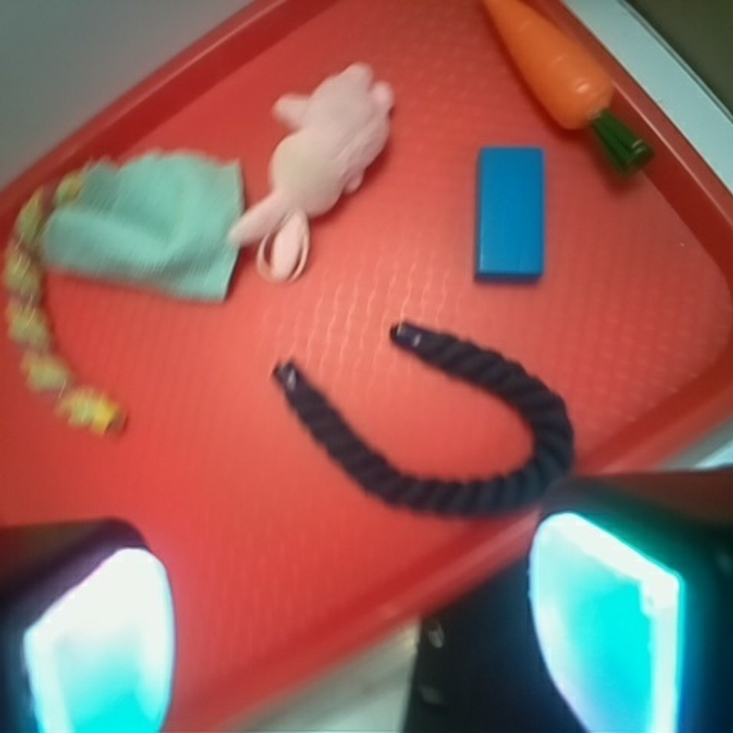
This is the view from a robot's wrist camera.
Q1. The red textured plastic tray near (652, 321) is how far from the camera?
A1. 22.6 cm

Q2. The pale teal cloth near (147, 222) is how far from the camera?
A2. 23.9 cm

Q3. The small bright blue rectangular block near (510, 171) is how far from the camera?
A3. 22.7 cm

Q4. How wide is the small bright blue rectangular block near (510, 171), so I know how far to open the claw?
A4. 2.9 cm

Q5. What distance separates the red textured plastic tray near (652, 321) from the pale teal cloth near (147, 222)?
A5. 24.2 cm

